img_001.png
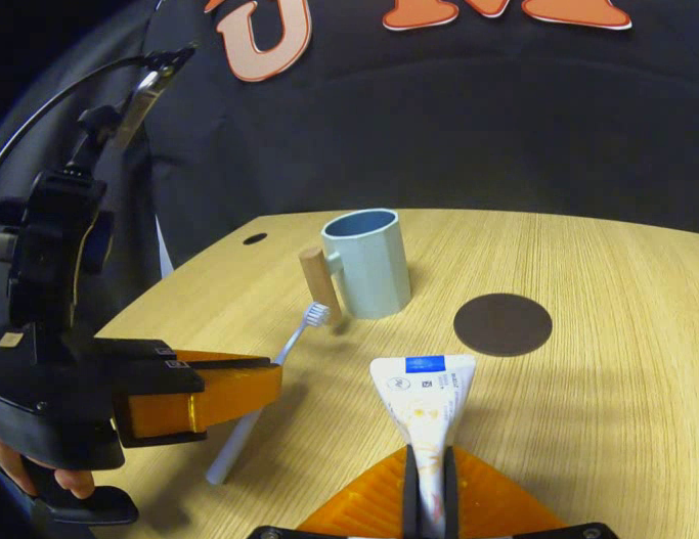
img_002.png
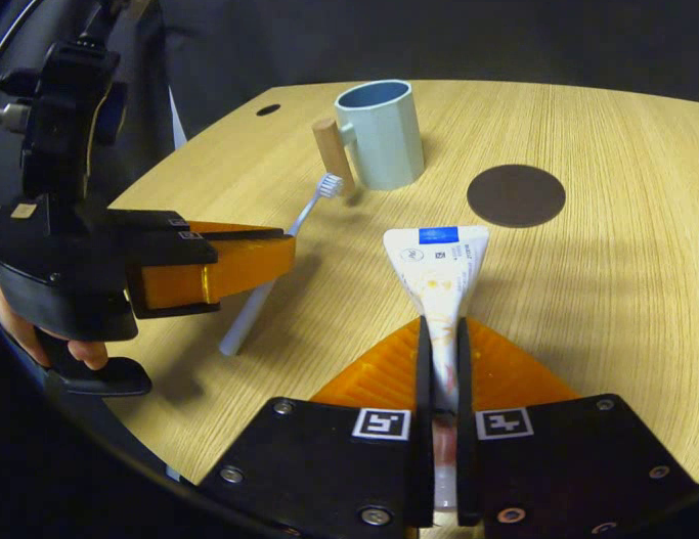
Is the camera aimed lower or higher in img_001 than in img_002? Higher
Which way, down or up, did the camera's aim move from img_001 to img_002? Down
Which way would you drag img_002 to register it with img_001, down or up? Down
